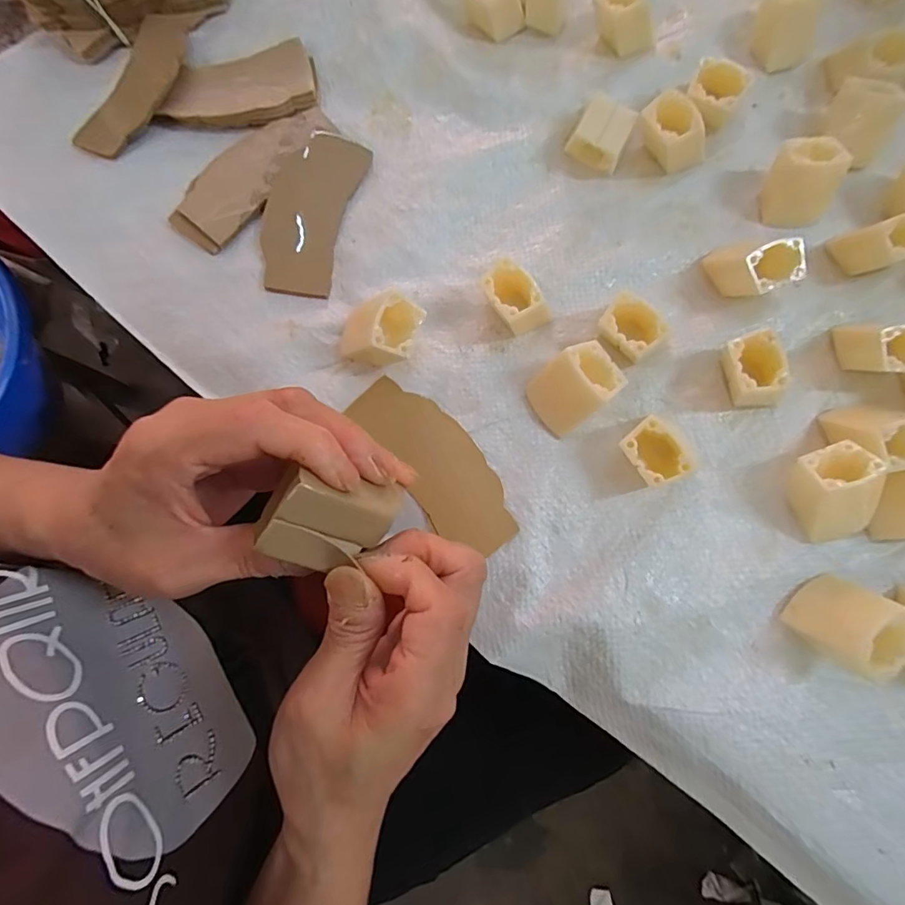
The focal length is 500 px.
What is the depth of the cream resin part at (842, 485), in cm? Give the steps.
Edges: (837, 442), (837, 539)
True size ≈ 5.1 cm
Size in pixels = 539 − 442 = 97 px
Distance = focal length × true size / size in pixels = 500 × 5.1 / 97 = 26.3 cm
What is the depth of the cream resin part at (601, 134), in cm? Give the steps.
Edges: (617, 102), (585, 166)
True size ≈ 4.6 cm
Size in pixels = √((617 − 585)² + (166 − 102)²) = 72 px
Distance = focal length × true size / size in pixels = 500 × 4.6 / 72 = 31.9 cm
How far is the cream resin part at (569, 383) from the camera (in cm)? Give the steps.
Edges: (536, 415), (610, 357)
True size ≈ 5.3 cm
Size in pixels = √((610 − 536)² + (415 − 357)²) = 94 px
Distance = focal length × true size / size in pixels = 500 × 5.3 / 94 = 28.2 cm
